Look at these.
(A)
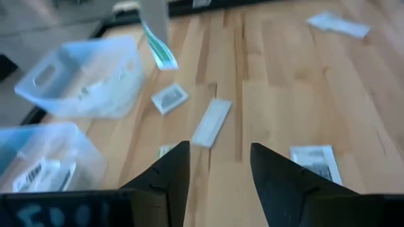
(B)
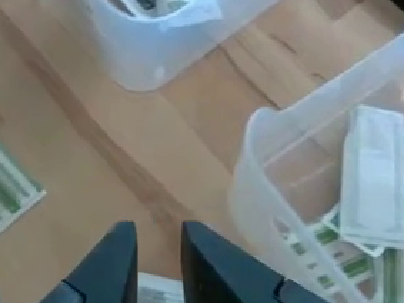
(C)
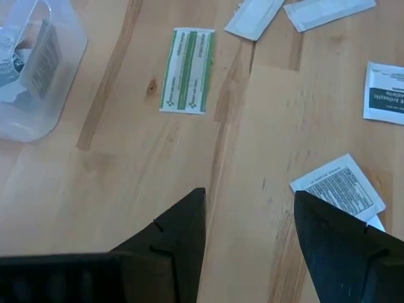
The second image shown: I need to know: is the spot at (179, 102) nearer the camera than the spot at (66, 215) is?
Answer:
nope
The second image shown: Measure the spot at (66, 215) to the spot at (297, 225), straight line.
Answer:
Roughly 13.0 centimetres in a straight line.
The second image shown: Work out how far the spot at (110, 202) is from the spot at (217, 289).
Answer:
They're about 19.1 centimetres apart.
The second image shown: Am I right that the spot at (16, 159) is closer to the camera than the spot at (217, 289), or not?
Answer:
nope
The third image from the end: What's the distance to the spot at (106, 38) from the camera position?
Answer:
Maybe 58.0 centimetres.
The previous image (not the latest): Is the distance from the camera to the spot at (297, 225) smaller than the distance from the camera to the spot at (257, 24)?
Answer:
yep
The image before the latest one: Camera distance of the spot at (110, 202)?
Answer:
The depth is 26.4 centimetres.
